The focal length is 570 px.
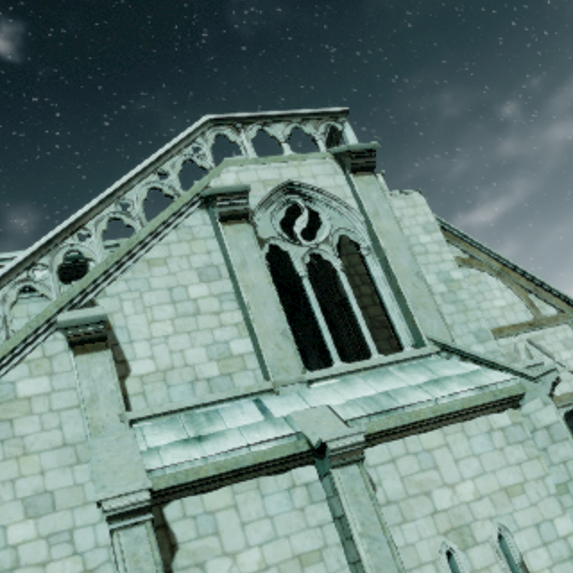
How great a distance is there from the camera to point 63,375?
9640 mm

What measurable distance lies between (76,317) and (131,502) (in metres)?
3.51

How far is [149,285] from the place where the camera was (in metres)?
11.0

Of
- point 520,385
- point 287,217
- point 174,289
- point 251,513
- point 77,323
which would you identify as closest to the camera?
point 251,513

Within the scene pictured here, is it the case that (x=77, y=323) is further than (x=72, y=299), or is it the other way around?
(x=72, y=299)

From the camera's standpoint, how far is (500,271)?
17.4 metres

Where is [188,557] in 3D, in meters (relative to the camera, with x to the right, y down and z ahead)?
(-1.35, 3.75, 7.44)

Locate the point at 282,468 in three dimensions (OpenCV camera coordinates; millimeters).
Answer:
(-63, 2777, 8382)

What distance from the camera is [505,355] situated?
1575cm

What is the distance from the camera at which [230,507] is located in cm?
793

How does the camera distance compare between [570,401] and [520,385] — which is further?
[570,401]

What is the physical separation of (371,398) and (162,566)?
14.3 ft

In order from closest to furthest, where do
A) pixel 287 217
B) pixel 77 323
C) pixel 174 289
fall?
pixel 77 323 → pixel 174 289 → pixel 287 217

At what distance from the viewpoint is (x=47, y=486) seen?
28.1 ft

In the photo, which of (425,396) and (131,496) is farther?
(425,396)

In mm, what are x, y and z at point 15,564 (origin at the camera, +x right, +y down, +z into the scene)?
(-3943, 4043, 7842)

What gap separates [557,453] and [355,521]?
4.04m

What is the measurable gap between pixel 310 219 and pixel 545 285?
7806mm

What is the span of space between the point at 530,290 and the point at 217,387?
11.2 meters

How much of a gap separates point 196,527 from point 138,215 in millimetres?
6380

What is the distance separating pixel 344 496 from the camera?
306 inches

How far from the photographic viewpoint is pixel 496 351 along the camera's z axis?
15.0m

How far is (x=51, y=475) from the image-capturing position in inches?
341
